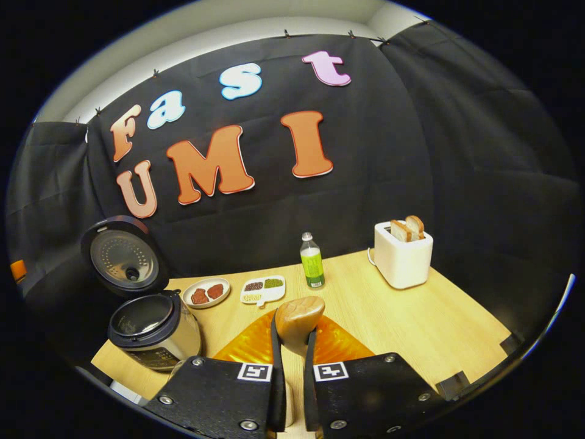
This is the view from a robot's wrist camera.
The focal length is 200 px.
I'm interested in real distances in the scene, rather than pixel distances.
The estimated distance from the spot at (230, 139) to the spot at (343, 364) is 85 cm.
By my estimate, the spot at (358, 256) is 75 cm from the camera.
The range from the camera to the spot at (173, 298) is 39 cm.
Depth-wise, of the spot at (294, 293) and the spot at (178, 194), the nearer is the spot at (294, 293).
